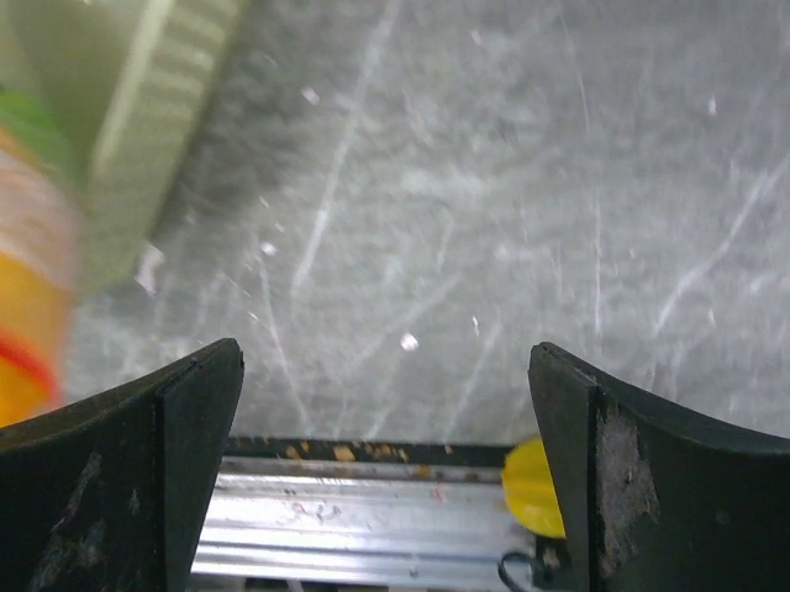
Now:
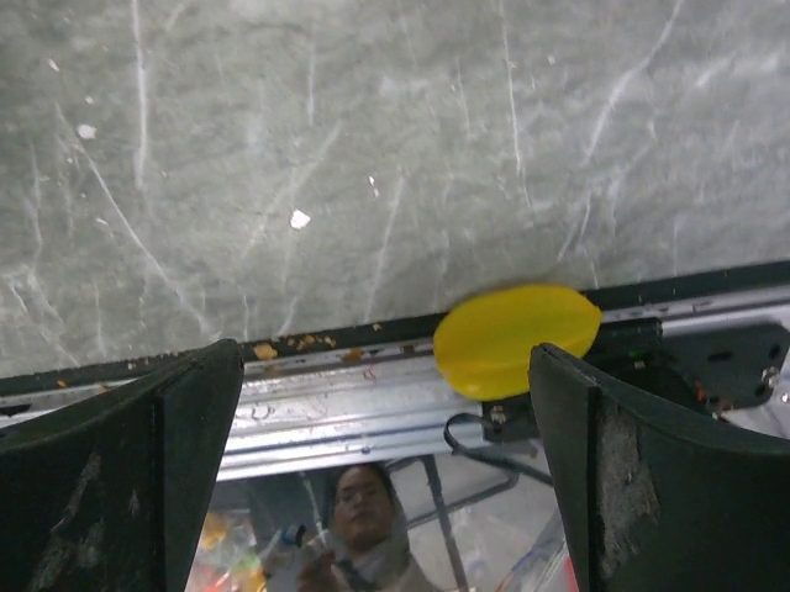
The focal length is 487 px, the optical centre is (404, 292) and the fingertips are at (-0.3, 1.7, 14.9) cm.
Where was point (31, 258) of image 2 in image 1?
[188, 334]
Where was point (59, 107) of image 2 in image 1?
[256, 229]
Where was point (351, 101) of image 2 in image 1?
[472, 259]
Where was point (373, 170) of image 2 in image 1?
[478, 313]
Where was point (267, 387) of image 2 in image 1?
[339, 487]
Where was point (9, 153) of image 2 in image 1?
[207, 255]
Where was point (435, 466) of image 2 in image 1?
out of view
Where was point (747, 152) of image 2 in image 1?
out of view
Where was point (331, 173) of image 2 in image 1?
[444, 310]
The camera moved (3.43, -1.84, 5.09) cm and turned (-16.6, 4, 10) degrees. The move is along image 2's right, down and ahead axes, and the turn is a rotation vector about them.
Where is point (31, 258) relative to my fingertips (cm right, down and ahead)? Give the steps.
Same point in image 1: (188, 334)
Lens distortion: small
Without the rotation = (188, 334) rotated by (16.6, -4, -10) degrees = (143, 233)
Shift in x = 143 − 31 = 112 px
Pixels from centre = 143 − 404 = -261 px
Depth = (focal length × move right − pixels from centre × move ahead) ÷ shift = (487 × 3.43 − (-261) × 5.09) ÷ 112 = (1670.41 − (-1328.49)) ÷ 112 = 2998.9 ÷ 112 = 26.8 cm
Right of the camera ≈ -20.8 cm
Down from the camera ≈ -1.9 cm
From the fingertips = (right, down, depth) − fingertips = (-20.8, -1.9, 26.8) − (-0.3, 1.7, 14.9) = (-20.5, -3.6, 11.9) cm
Between the fingers? no
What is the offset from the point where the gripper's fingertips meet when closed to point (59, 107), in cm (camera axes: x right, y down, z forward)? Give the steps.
Same point in image 1: (256, 229)
Lens distortion: small
Without the rotation = (256, 229) rotated by (16.6, -4, -10) degrees = (182, 106)
Shift in x = 182 − 59 = 123 px
Pixels from centre = 182 − 404 = -222 px
Depth = (focal length × move right − pixels from centre × move ahead) ÷ shift = (487 × 3.43 − (-222) × 5.09) ÷ 123 = (1670.41 − (-1129.98)) ÷ 123 = 2800.39 ÷ 123 = 22.8 cm
Right of the camera ≈ -16.4 cm
Down from the camera ≈ -8.8 cm
From the fingertips = (right, down, depth) − fingertips = (-16.4, -8.8, 22.8) − (-0.3, 1.7, 14.9) = (-16.1, -10.5, 7.9) cm
Between the fingers? no
